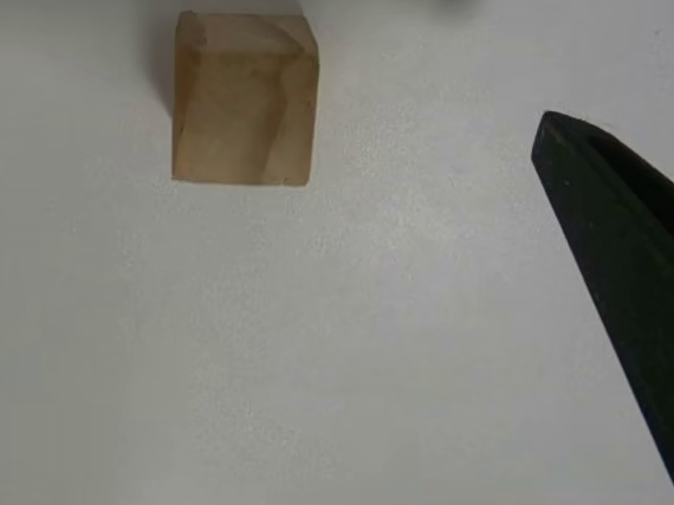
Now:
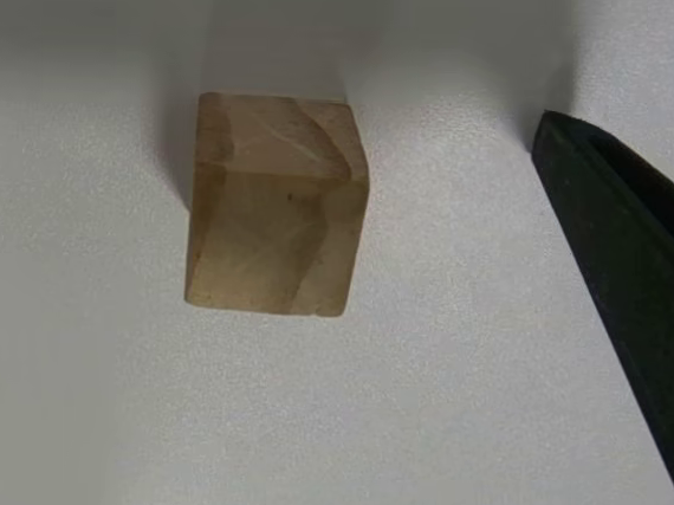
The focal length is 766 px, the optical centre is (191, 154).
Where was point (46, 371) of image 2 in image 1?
[60, 290]
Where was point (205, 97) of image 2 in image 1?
[183, 14]
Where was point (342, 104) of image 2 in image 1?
[298, 16]
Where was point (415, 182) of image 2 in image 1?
[363, 83]
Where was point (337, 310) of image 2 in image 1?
[302, 179]
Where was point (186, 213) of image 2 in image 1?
[173, 126]
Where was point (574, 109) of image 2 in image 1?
[486, 8]
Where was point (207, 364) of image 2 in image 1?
[201, 271]
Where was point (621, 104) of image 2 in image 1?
[520, 0]
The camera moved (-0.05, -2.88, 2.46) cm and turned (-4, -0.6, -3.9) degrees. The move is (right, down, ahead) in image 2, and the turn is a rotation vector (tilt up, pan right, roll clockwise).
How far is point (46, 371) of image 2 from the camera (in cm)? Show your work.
Match in image 1: (60, 290)
Lens distortion: small
Without the rotation = (60, 290) rotated by (4, 0.6, 3.9) degrees = (62, 226)
Disparity in y = 226 - 371 = -145 px
Pixels from centre = 226 - 154 = 72 px
Depth = (focal length * move down - pixels from centre * move ahead) / disparity = (766 * (-2.88) - 72 * 2.46) / (-145) = (-2206.08 - 177.12) / (-145) = -2383.2 / (-145) = 16.4 cm
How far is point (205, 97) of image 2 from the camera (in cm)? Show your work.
Match in image 1: (183, 14)
Lens distortion: small
Without the rotation = (183, 14) rotated by (4, 0.6, 3.9) degrees = (202, -42)
Disparity in y = -42 - 97 = -139 px
Pixels from centre = -42 - 154 = -196 px
Depth = (focal length * move down - pixels from centre * move ahead) / disparity = (766 * (-2.88) - (-196) * 2.46) / (-139) = (-2206.08 - (-482.16)) / (-139) = -1723.92 / (-139) = 12.4 cm
